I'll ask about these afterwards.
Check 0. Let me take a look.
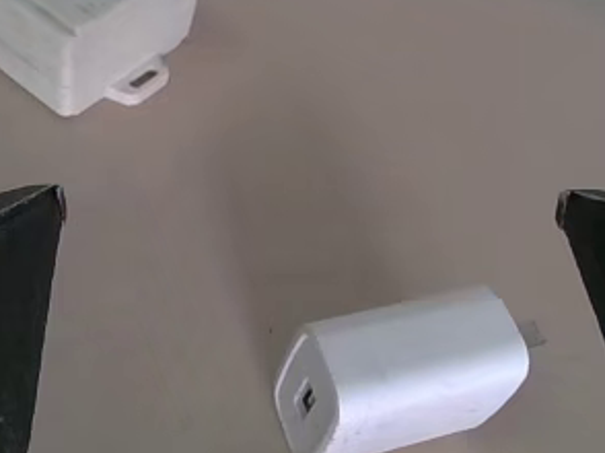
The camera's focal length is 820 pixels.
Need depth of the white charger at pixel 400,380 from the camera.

It's about 181 mm away.

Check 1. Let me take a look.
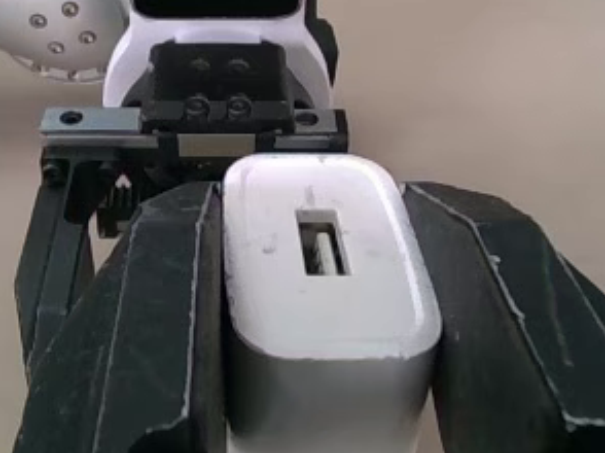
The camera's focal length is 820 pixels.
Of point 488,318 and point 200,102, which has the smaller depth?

That's point 488,318.

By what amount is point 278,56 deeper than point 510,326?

Something like 132 mm.

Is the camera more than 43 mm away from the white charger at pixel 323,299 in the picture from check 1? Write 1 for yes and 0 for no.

1

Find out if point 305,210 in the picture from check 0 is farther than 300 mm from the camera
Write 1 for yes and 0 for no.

0

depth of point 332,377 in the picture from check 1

Maybe 80 mm.

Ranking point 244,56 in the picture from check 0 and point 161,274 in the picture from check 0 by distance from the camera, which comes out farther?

Point 244,56 in the picture from check 0 is the farther one.

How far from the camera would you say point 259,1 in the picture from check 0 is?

Roughly 304 mm from the viewpoint.

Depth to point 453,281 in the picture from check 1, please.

It's 82 mm away.

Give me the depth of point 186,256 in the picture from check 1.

Its depth is about 75 mm.

